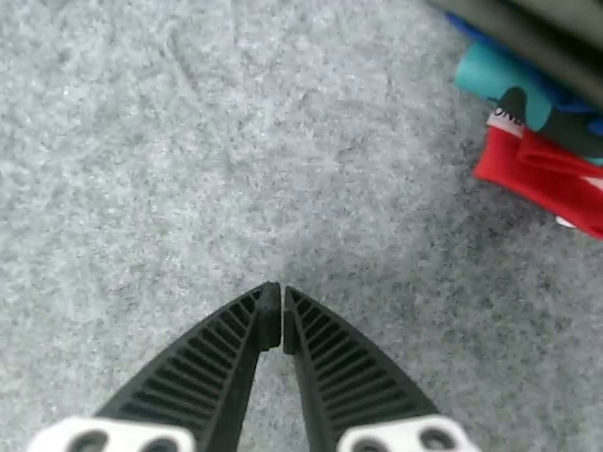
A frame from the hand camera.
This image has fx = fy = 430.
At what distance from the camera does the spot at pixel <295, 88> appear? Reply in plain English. It's 14.4 cm away.
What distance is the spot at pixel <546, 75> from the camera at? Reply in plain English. I'd estimate 10.7 cm.
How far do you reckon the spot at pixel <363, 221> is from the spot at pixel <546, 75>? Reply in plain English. Roughly 6.3 cm.
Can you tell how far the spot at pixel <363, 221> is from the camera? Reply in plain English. Its depth is about 13.9 cm.
